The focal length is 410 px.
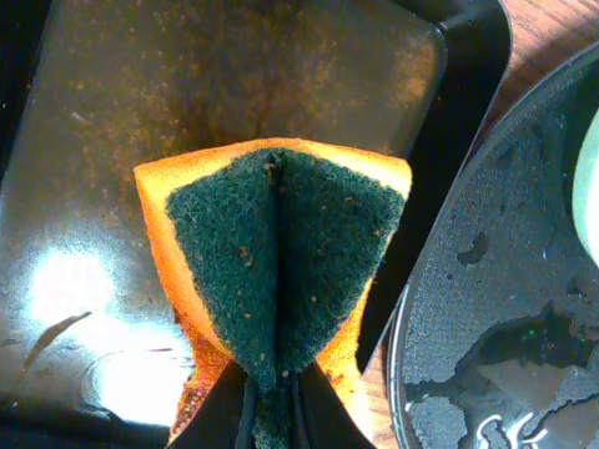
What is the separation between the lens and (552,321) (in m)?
0.28

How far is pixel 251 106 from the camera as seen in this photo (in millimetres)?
186

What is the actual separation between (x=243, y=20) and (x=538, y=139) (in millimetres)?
177

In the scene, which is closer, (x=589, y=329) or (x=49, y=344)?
(x=49, y=344)

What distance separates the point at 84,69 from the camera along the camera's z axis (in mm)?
161

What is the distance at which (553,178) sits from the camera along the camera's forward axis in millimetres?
249

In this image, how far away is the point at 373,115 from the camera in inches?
8.03

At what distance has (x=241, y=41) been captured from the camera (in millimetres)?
178

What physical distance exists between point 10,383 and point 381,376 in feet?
0.65

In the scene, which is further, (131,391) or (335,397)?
(131,391)

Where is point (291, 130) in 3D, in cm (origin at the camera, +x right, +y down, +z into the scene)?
(-0.4, -4.5, 19.4)

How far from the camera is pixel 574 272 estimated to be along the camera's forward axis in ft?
0.90

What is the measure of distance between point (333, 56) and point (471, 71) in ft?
0.21

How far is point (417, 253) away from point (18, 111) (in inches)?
7.24

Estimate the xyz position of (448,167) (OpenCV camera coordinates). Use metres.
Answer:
(0.068, -0.026, 0.193)

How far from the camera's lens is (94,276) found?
182 mm

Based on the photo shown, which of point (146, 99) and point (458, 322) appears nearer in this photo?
point (146, 99)
